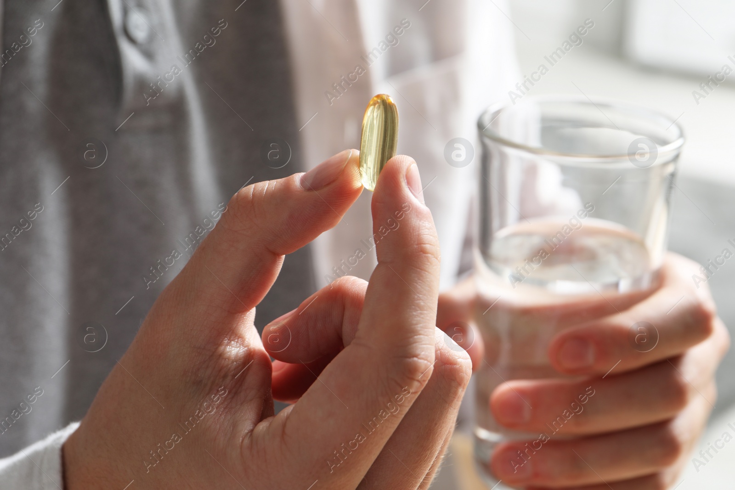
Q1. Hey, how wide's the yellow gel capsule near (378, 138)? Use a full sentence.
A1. From the image, the width of the yellow gel capsule near (378, 138) is estimated at 0.4 inches.

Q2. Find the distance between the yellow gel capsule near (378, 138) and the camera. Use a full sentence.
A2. From the look of it, the yellow gel capsule near (378, 138) is 8.5 inches from the camera.

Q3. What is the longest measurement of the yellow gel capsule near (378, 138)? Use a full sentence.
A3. Physically, the yellow gel capsule near (378, 138) is about 1.0 inches in length.

